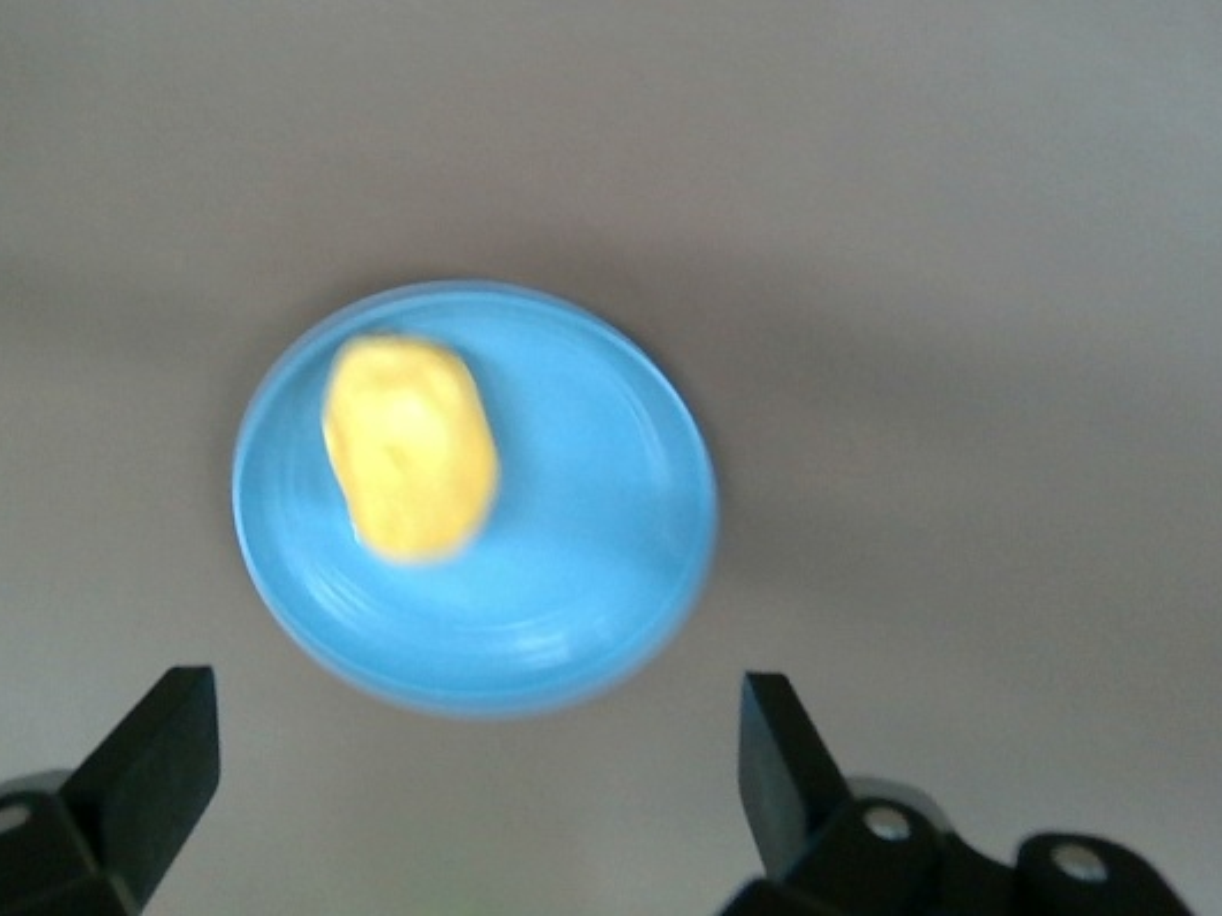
Q: Which way, right or left, should the potato be shifted to be centred horizontally in the image?
A: Right.
Q: Hey, can you tell me if the potato is wider than 3 cm? Reply YES or NO.
A: YES.
Q: Relative to the potato located at (408, 449), how far left/right, up/down and forward/back is the plate located at (590, 574), using the camera's directions?
A: Right 6.8 cm, then down 6.1 cm, then forward 7.4 cm.
